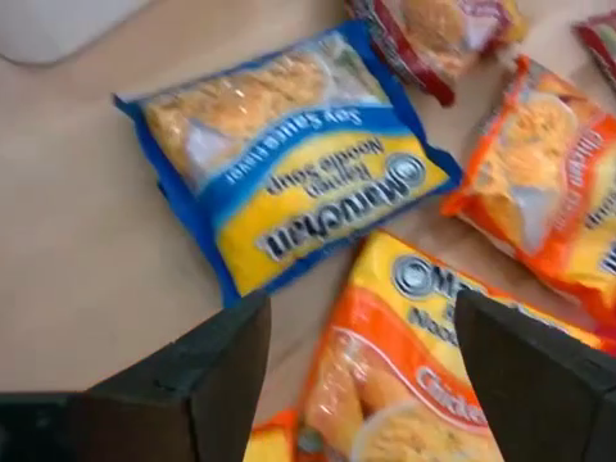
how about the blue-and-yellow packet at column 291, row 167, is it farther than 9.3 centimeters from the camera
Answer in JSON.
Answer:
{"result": true}
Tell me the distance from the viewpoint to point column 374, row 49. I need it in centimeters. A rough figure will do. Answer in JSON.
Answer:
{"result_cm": 25}
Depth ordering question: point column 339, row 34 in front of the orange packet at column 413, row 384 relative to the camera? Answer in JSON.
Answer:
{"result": false}
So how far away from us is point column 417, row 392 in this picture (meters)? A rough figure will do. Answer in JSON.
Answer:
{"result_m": 0.18}
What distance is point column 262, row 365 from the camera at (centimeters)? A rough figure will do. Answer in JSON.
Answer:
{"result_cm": 10}
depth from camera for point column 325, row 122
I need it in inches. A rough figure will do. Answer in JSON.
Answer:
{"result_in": 8}
